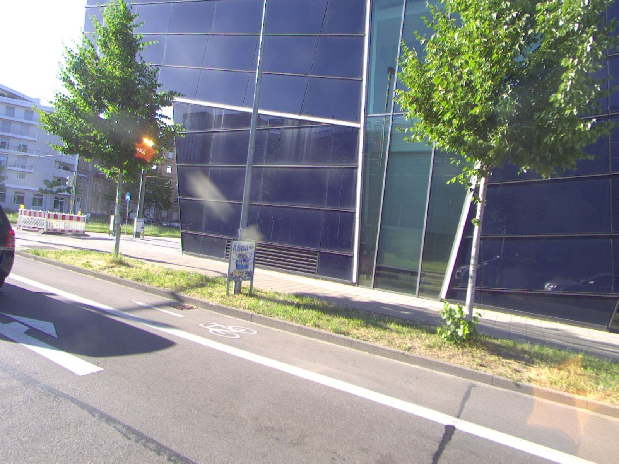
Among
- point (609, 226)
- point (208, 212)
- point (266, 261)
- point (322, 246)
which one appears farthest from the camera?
point (208, 212)

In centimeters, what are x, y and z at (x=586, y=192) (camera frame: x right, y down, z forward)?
(656, -90, 936)

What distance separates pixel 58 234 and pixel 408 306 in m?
20.2

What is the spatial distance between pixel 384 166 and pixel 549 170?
619 centimetres

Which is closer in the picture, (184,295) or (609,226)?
(184,295)

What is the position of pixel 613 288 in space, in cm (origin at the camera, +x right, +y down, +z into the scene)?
(696, 126, 901)

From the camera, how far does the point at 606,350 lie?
7.20m

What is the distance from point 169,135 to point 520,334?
1046 cm

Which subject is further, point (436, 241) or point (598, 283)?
point (436, 241)

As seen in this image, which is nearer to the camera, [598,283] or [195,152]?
[598,283]

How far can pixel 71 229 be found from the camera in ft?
68.4

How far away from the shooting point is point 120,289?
8325 millimetres

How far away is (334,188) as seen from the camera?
12.6 meters

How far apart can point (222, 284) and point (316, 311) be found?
3081 mm

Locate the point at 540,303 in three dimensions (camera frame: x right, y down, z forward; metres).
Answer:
(5.69, 1.70, 9.62)

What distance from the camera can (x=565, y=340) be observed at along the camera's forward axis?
7711 mm

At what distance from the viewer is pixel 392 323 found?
24.8ft

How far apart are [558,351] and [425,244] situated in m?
4.79

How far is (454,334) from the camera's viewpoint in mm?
6266

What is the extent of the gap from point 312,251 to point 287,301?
446 cm

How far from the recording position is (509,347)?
667cm

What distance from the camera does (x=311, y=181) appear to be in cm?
1300

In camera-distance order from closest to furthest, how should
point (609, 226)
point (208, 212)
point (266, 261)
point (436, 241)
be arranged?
point (609, 226) < point (436, 241) < point (266, 261) < point (208, 212)
